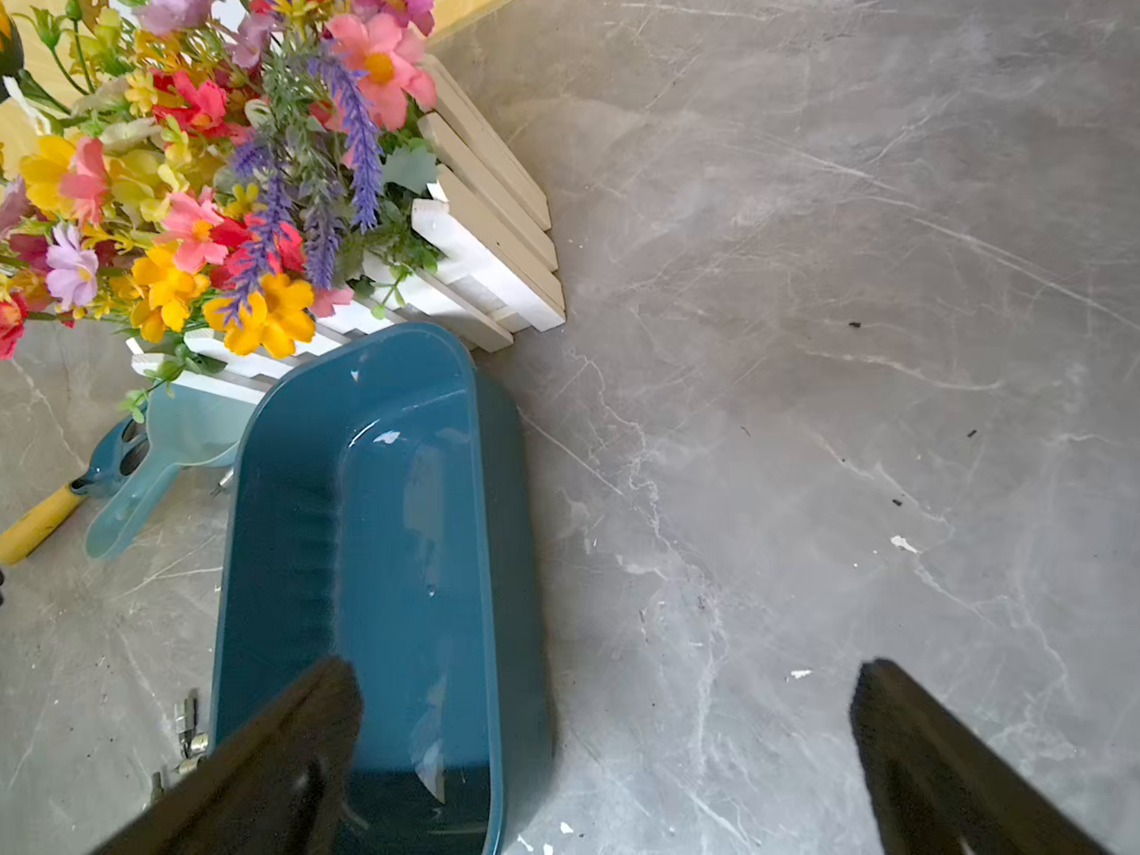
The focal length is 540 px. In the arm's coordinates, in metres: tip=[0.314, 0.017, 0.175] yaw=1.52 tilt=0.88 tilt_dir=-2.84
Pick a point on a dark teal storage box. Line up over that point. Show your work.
Dark teal storage box: at (381, 555)
Going straight down, the gripper lands at: (743, 630)
Offset right in the image ≈ -0.214 m
Offset up in the image ≈ 0.032 m
Image right, in the arm's axes = (cos(yaw), sin(yaw)) = (cos(1.52), sin(1.52)) = (0.051, 0.999)
Image up, in the arm's axes = (-sin(yaw), cos(yaw)) = (-0.999, 0.051)
Move = offset right · image right + offset up · image up = -0.214 · (0.051, 0.999) + 0.032 · (-0.999, 0.051) = (-0.043, -0.212) m
Goal = tip + move = (0.314, 0.017) + (-0.043, -0.212) = (0.271, -0.195) m
Distance to move = √((-0.043)² + (-0.212)²) = 0.216 m
Lined up before moving (within 0.02 m)? 0.216 ≥ 0.02, so no
